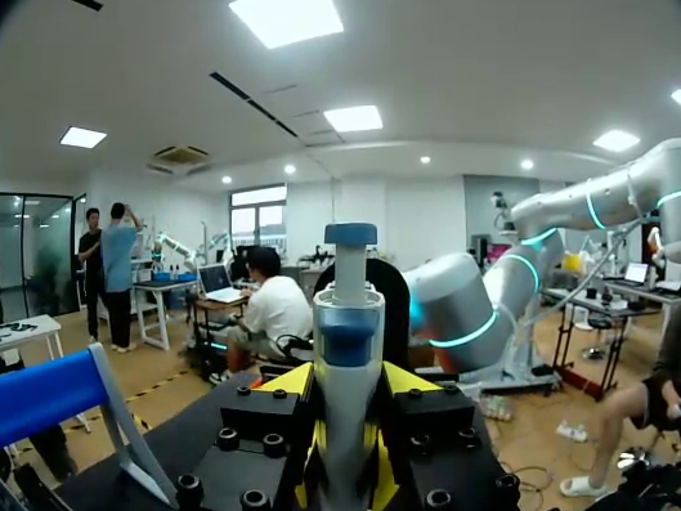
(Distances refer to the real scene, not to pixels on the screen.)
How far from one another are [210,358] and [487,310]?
2515 mm

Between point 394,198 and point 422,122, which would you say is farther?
point 394,198

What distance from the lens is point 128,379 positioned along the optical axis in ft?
5.714

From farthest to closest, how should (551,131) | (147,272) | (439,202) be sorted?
1. (439,202)
2. (147,272)
3. (551,131)

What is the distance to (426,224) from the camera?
5104 millimetres

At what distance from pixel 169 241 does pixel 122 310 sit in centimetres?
99.6

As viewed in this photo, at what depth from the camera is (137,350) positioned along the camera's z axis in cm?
236.3

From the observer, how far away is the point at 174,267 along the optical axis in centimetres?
320.9

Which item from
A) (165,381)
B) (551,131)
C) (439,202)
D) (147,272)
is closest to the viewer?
(165,381)

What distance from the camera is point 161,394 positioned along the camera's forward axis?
164.8 cm

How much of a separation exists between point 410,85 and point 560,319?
3.951 meters

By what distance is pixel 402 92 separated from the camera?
2.335 m

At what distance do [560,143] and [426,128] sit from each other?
2.103 metres

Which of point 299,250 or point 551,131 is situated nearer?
point 551,131

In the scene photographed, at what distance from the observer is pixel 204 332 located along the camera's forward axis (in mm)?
2486

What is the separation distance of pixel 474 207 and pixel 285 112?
13.024 feet

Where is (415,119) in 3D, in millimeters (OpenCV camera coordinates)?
(895, -1660, 2937)

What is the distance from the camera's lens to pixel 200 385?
1913mm

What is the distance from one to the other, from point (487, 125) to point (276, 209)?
440.7 centimetres

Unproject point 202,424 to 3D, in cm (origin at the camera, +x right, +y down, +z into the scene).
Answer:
(-30.8, 37.1, 46.5)

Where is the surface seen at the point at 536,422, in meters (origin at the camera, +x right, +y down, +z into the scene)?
(1.291, 1.099, 1.201)

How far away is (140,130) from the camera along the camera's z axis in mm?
2392

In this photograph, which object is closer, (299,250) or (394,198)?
(394,198)
